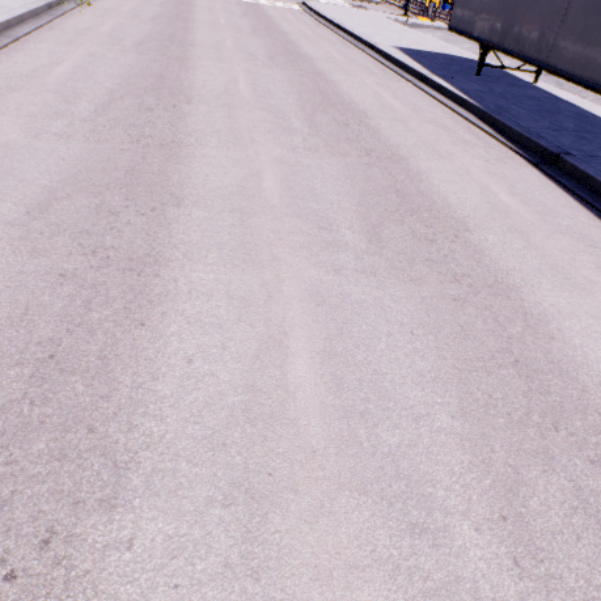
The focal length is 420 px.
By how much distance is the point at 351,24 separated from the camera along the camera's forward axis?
23.2m

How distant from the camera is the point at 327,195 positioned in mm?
6044

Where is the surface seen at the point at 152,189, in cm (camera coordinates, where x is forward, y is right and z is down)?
(571, -183, -138)

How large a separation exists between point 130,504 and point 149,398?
773 millimetres

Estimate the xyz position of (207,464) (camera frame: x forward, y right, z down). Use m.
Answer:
(2.61, -0.57, 1.03)

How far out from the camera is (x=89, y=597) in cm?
202

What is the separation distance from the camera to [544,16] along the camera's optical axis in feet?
35.3

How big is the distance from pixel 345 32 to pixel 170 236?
817 inches

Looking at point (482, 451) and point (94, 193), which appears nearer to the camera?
point (482, 451)

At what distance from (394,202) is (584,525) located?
4693 millimetres

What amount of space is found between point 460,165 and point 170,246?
560cm

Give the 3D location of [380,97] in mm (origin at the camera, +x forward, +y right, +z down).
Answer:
(11399, 2178, -5321)

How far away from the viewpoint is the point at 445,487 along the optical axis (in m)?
2.52

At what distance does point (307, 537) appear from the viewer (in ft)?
7.41

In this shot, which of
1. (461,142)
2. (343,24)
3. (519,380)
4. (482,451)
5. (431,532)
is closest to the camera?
(431,532)

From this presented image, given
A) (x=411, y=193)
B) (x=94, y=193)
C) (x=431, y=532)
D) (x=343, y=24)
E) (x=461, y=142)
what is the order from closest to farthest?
(x=431, y=532)
(x=94, y=193)
(x=411, y=193)
(x=461, y=142)
(x=343, y=24)

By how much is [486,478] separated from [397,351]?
127cm

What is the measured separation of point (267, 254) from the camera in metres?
4.66

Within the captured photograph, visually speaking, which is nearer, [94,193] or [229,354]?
[229,354]

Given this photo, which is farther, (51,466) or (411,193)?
(411,193)

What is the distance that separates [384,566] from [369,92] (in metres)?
12.0

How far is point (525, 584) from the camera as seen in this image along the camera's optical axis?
2.07 m

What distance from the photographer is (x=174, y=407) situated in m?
2.95
